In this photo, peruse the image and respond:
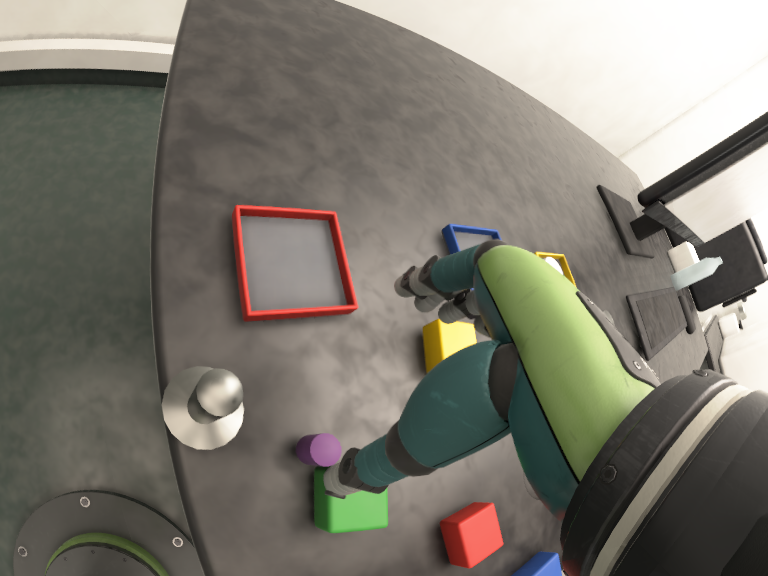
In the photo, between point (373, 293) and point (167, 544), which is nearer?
point (373, 293)

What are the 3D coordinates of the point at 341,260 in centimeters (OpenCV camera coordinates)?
(-3.8, -2.5, 33.4)

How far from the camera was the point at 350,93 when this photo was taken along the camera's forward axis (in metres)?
0.469

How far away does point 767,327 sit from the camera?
1446 mm

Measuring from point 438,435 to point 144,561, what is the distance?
0.900 meters

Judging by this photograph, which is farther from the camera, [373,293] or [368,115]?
[368,115]

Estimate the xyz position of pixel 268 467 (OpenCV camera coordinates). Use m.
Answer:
(-0.084, 0.131, 0.242)

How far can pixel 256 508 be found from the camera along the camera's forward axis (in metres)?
0.224

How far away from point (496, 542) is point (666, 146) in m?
3.421

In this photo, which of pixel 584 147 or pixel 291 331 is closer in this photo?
pixel 291 331

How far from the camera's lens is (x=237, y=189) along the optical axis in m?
0.317

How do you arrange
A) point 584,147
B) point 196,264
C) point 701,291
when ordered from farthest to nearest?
point 701,291, point 584,147, point 196,264

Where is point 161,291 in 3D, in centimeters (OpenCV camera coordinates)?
(-16.8, 0.3, 24.7)

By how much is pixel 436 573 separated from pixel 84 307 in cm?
101.4

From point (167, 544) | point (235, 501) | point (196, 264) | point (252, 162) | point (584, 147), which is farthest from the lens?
point (584, 147)

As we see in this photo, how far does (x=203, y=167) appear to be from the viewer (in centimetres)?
30.5

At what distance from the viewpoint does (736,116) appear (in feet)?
5.898

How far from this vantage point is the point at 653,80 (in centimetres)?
180.2

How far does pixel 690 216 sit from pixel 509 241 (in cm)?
54.8

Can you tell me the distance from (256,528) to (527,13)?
6.380ft

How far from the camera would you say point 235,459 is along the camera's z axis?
23.1 centimetres

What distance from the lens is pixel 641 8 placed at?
1231 millimetres

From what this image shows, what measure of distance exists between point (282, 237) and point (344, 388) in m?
0.141
